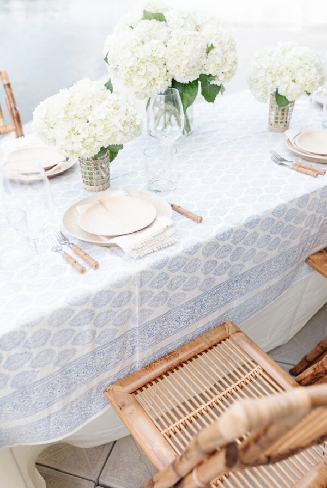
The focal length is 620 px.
Find the distance between the silverware set at (63, 241) and the camera. Answer: 1.47 m
Is the white napkin at (143, 236) more than 0.2 m in width? Answer: no
The stacked plate at (112, 215) — depth? Answer: 1.52 m
Figure out the length of the stacked plate at (112, 215). Answer: 0.26 m
